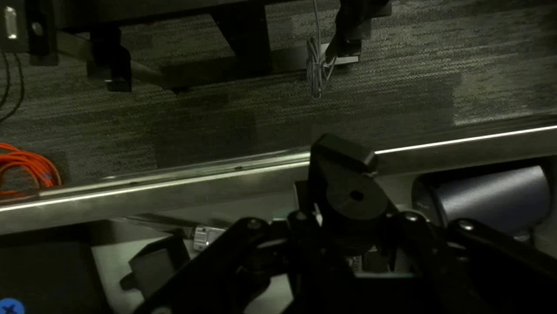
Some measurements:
The distance between the lens and the spot at [28, 196] is 207 mm.
The photo places the spot at [461, 81] at a depth of 1062 mm.
The spot at [329, 13] sits 1031 mm from the camera.
Between the spot at [488, 152] and the spot at [350, 247], the greater distance from the camera belongs to the spot at [488, 152].
In terms of distance to the camera, between the spot at [264, 243] and the spot at [202, 113] the larger belongs to the spot at [202, 113].
As the crow flies, the spot at [202, 113] to the spot at [28, 196] is 887 mm.
